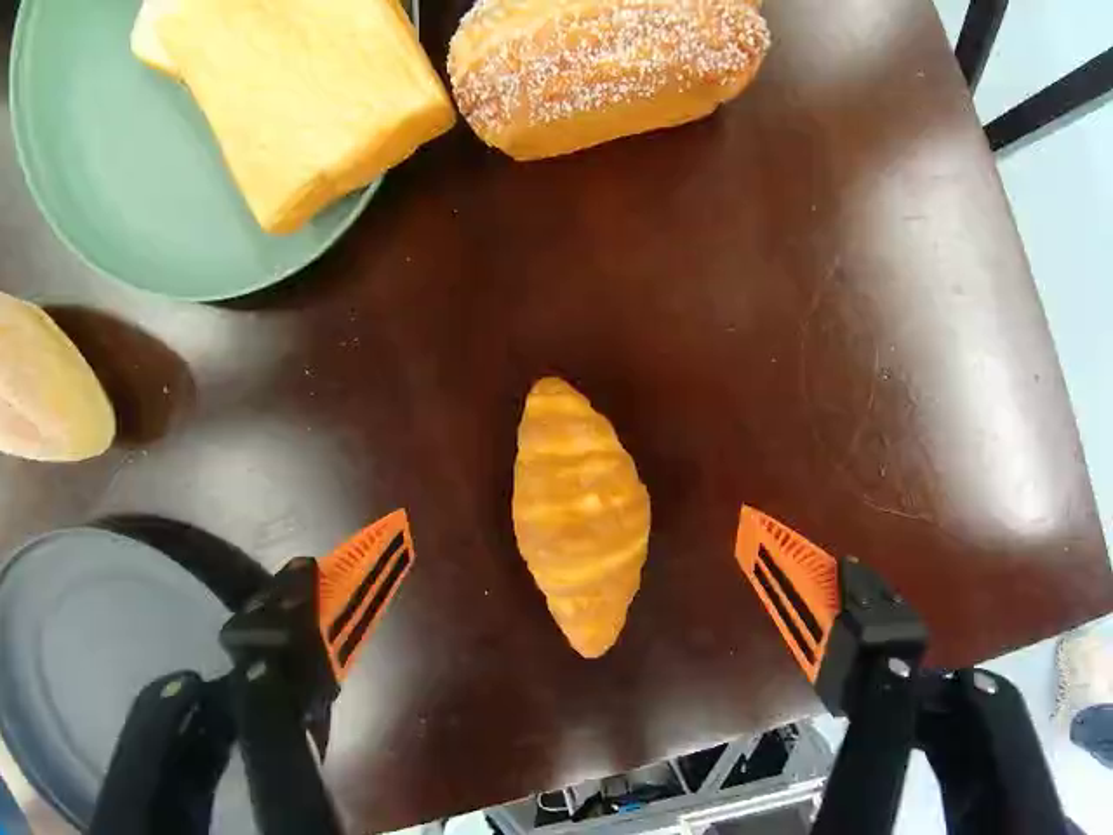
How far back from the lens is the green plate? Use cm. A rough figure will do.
About 22 cm
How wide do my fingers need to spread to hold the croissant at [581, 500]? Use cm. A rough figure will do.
About 7 cm
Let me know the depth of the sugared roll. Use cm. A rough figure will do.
About 16 cm
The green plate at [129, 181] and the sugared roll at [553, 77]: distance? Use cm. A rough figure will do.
About 25 cm
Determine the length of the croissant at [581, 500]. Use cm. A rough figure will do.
About 12 cm
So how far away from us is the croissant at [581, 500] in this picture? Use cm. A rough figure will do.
About 19 cm
